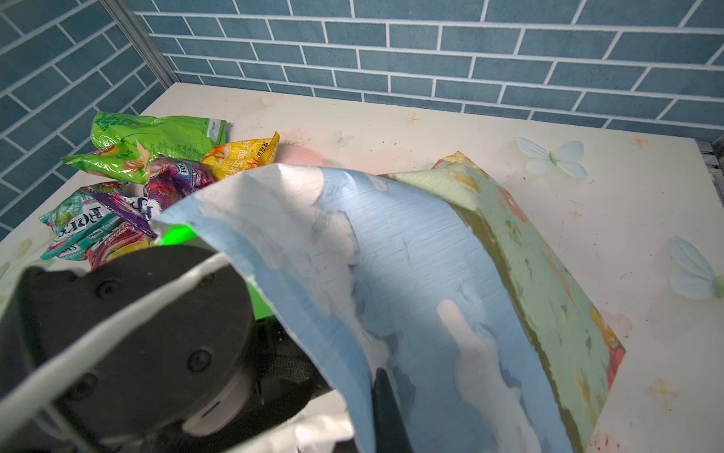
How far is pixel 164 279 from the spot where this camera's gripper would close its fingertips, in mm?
74

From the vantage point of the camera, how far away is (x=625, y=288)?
12.19 inches

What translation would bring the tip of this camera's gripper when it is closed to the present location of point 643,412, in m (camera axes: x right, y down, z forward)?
(0.274, 0.111, 0.157)

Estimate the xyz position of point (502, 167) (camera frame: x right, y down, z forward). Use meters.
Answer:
(0.218, -0.107, 0.415)

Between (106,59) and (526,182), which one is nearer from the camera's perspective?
(526,182)

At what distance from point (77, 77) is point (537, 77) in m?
0.896

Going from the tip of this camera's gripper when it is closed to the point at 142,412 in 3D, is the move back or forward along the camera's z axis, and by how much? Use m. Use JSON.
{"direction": "back", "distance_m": 0.035}

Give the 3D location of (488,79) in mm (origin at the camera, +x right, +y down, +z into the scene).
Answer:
(210, -259, 447)

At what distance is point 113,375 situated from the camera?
0.062 m

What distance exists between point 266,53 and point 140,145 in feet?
0.982

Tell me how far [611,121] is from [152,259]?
0.638m

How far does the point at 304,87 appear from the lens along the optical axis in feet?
1.889

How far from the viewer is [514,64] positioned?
0.417 metres

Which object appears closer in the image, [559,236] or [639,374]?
[639,374]

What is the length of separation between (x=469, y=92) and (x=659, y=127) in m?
0.312

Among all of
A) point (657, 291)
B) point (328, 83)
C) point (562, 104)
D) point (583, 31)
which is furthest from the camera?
point (328, 83)

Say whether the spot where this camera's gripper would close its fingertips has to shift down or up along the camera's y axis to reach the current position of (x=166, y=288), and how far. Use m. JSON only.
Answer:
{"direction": "up", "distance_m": 0.036}

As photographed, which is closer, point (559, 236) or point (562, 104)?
point (559, 236)

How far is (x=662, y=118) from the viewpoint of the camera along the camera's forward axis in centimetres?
41.6

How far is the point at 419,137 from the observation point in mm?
466

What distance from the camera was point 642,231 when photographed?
0.343 meters

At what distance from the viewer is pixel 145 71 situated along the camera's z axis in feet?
2.088

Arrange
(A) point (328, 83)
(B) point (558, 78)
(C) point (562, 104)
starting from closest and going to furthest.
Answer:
1. (B) point (558, 78)
2. (C) point (562, 104)
3. (A) point (328, 83)

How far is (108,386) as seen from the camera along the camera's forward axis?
0.199 feet

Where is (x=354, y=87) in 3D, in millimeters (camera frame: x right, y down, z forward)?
(-29, -296, 536)

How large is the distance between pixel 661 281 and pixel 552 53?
333 mm

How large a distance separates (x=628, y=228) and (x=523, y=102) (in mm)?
255
